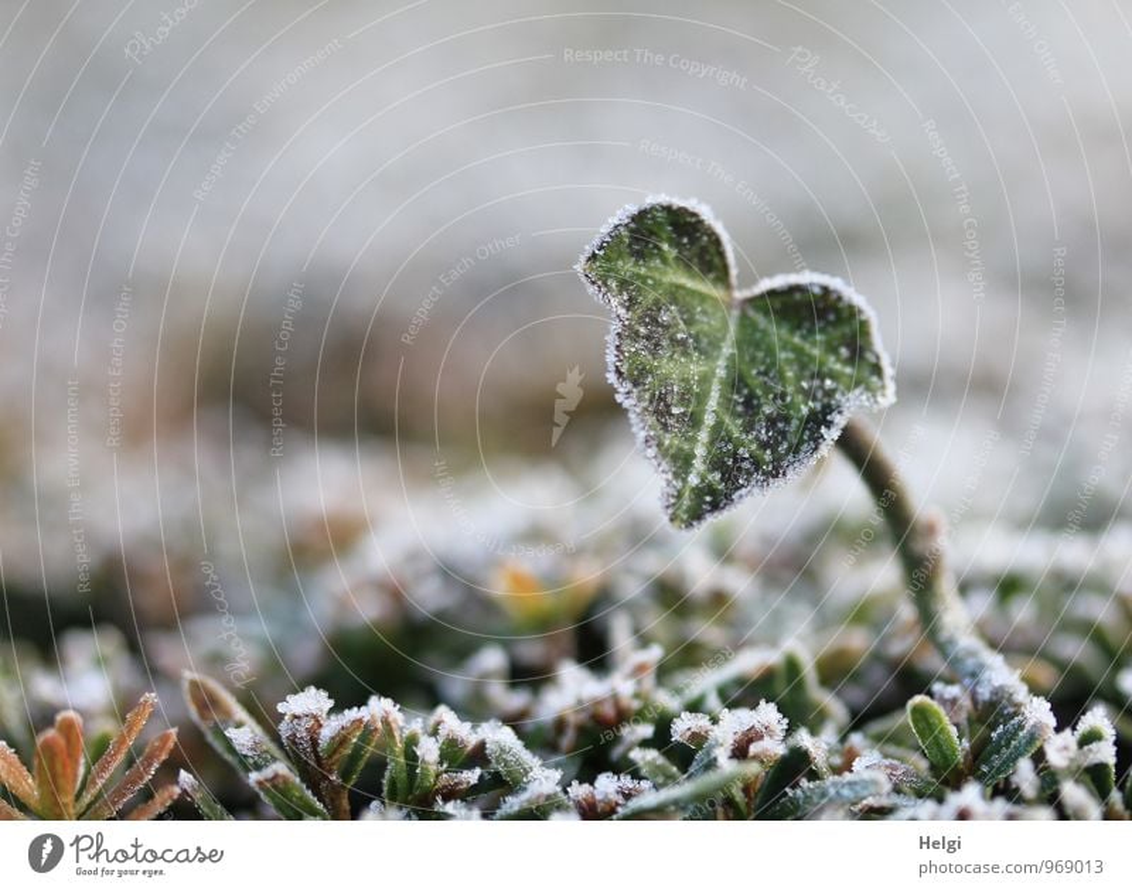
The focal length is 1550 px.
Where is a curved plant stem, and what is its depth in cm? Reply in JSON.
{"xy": [931, 578], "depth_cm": 15.7}
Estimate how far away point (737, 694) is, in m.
0.163
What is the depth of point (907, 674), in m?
0.172
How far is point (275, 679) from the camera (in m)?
0.188
